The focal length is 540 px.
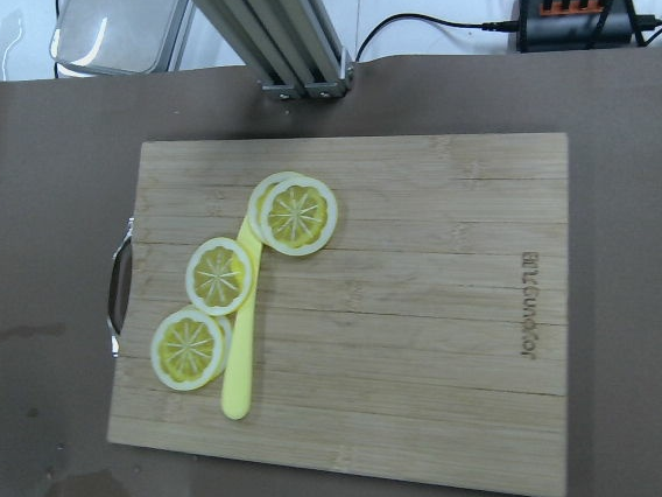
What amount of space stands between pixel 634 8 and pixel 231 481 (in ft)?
1.64

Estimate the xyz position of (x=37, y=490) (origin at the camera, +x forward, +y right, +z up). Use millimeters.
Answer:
(447, -240, -198)

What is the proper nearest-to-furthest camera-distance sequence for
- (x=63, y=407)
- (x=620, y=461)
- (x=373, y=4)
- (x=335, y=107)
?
(x=620, y=461), (x=335, y=107), (x=63, y=407), (x=373, y=4)

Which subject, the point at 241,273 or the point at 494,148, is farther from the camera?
the point at 241,273

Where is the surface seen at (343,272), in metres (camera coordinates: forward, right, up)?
(0.391, 0.009, -0.017)

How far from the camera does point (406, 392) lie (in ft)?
1.21

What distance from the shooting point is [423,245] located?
379 millimetres

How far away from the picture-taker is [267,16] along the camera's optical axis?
1.066ft

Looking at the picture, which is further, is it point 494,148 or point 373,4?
point 373,4

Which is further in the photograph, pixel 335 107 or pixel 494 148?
pixel 335 107

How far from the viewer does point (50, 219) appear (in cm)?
47.9

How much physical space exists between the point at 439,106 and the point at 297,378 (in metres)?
0.23

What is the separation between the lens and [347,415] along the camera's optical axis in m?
0.38

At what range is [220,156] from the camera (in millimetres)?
428

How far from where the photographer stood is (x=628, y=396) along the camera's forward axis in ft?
1.15

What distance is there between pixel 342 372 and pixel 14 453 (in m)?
0.29

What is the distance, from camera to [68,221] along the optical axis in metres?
0.47

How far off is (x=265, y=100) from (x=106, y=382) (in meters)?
0.26

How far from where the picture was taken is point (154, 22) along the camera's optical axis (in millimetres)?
561

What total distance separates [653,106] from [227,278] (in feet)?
1.07

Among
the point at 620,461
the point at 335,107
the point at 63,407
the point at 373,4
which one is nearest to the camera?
the point at 620,461

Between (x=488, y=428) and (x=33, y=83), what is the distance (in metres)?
0.49

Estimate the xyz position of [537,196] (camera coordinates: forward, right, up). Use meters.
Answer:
(0.365, 0.141, 0.035)
